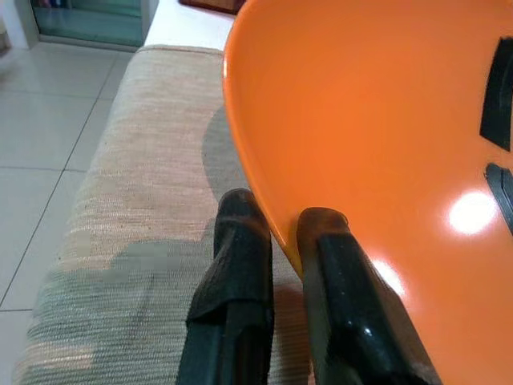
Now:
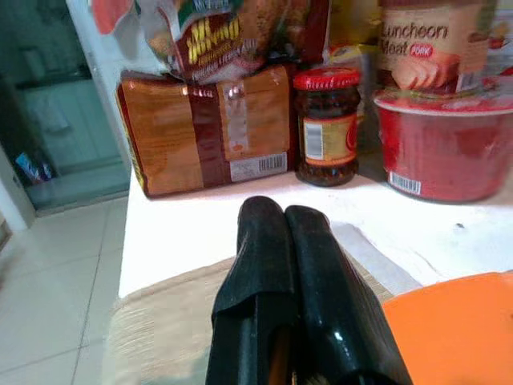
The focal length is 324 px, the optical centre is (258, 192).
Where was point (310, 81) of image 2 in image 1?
out of view
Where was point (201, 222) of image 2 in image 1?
[223, 34]
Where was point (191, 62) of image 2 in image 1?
out of view
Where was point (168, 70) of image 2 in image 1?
out of view
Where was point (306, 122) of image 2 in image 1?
out of view
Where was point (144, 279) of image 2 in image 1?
[167, 49]
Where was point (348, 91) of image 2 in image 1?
out of view
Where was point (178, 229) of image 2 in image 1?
[202, 32]
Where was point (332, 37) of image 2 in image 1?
out of view
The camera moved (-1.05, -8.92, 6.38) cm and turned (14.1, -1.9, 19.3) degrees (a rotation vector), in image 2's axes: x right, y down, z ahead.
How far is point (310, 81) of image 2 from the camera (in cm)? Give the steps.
In image 1: out of view, so can't triangulate
Depth by eye ≈ 29.2 cm
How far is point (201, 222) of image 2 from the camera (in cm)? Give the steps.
In image 1: (223, 34)
Lens distortion: small
Corrected for the turn = (223, 34) rotated by (-14.1, 1.9, -19.3) degrees = (202, 139)
Disparity in y = 139 - 222 = -83 px
Pixels from centre = 139 - 192 = -53 px
Depth = (focal length × move down - pixels from centre × move ahead) / disparity = (324 × (-8.92) - (-53) × 6.38) / (-83) = (-2890.08 - (-338.14)) / (-83) = -2551.94 / (-83) = 30.7 cm
